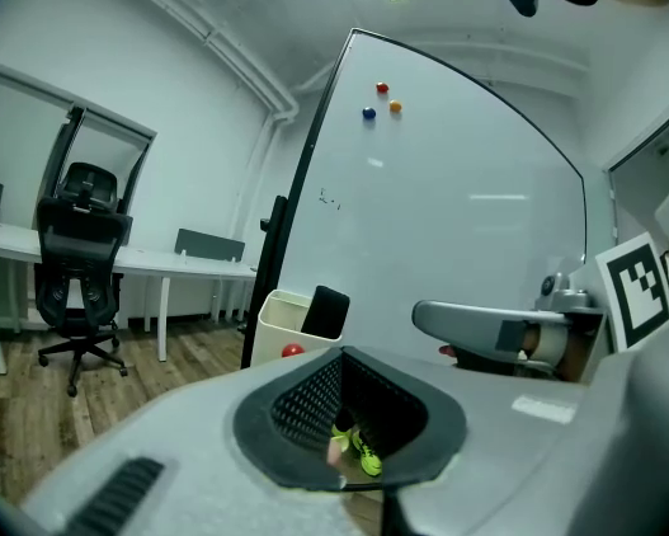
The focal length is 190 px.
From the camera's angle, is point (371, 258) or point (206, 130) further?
point (206, 130)

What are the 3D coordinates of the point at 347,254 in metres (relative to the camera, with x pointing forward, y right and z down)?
(0.350, 0.023, -0.024)

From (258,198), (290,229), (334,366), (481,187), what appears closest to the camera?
(334,366)

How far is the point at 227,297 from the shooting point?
222.8 centimetres

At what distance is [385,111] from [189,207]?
2.014 m

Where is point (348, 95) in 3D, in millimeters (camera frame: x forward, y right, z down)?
(330, 31, -377)

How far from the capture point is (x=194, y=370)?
48.44 inches

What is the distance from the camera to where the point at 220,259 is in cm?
197.1

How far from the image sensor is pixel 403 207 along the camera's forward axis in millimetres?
353

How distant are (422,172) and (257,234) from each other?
2.220 metres

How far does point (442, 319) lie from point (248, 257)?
8.090 ft

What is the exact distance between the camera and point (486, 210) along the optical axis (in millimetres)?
376

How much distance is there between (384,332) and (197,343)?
1940 mm

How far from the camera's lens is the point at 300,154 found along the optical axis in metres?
2.050

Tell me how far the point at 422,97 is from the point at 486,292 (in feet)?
1.648

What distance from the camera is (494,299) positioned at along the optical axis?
0.393 meters

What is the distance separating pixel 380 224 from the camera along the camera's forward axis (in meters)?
0.351

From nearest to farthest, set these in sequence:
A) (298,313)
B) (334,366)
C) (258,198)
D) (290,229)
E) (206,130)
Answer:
(334,366) → (298,313) → (290,229) → (206,130) → (258,198)

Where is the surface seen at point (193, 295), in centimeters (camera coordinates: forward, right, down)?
(183.3, -154.7, 31.5)

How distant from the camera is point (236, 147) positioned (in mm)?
1814

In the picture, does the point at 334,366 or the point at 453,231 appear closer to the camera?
the point at 334,366

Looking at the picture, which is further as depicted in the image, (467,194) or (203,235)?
(203,235)

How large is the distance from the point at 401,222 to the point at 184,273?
4.898 ft
